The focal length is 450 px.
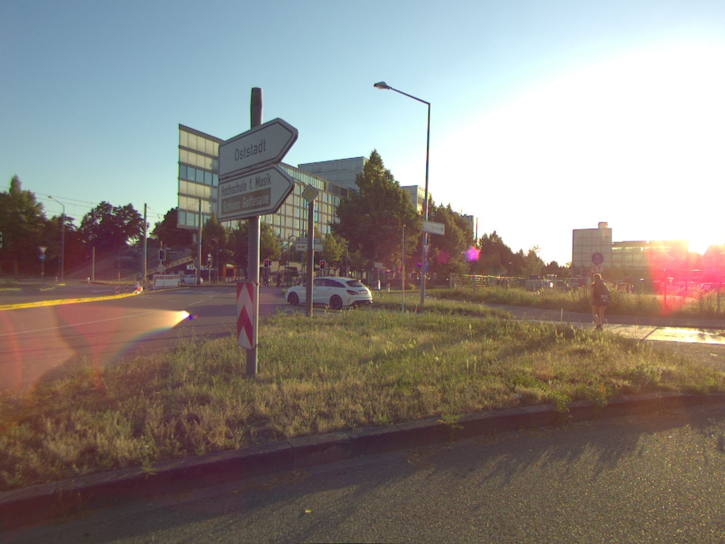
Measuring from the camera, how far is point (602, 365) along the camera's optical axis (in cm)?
671

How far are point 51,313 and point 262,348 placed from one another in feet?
27.9

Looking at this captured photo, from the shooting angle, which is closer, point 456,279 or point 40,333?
point 40,333

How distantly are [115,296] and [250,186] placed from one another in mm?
16418

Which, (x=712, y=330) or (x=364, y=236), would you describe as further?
(x=364, y=236)

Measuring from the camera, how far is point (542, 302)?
2392 centimetres

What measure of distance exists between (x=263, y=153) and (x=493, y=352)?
4.91 meters

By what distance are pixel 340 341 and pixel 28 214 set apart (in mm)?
63914

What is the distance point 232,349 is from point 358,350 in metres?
1.98

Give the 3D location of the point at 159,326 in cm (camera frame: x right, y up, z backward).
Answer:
(-484, -125, -1049)

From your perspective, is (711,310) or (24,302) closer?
(24,302)

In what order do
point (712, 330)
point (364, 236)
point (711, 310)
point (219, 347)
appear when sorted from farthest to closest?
1. point (364, 236)
2. point (711, 310)
3. point (712, 330)
4. point (219, 347)

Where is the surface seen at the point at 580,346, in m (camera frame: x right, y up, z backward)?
(3.94, -1.29, -8.17)

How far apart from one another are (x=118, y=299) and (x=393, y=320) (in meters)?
12.1

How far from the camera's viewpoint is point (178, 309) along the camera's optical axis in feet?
47.8

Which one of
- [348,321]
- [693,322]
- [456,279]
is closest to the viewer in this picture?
[348,321]

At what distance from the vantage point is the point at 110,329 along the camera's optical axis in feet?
32.3

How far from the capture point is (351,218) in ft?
155

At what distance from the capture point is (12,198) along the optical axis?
179 feet

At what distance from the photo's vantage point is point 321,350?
7.06 meters

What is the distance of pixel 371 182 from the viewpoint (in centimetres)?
4853

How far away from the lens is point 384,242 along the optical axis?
153 feet

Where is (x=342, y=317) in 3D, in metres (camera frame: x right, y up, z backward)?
(-0.53, -1.12, -11.50)
